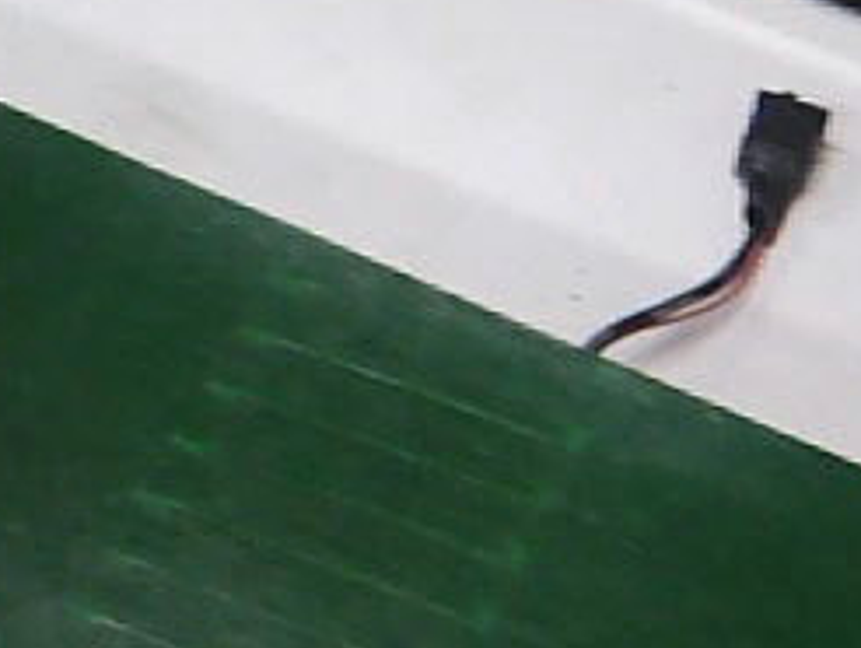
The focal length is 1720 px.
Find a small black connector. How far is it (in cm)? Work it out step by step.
Location: (785, 134)
Opposite edges: (753, 230), (796, 100)
Span in pixels = sqrt((796 - 753)^2 + (230 - 100)^2) = 137 px
Actual span ≈ 3.9 cm
Distance from the camera = focal length * actual span / span in pixels = 1720 * 3.9 / 137 = 49.0 cm
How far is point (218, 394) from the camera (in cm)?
37.1
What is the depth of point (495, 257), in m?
0.46
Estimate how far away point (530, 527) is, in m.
0.35
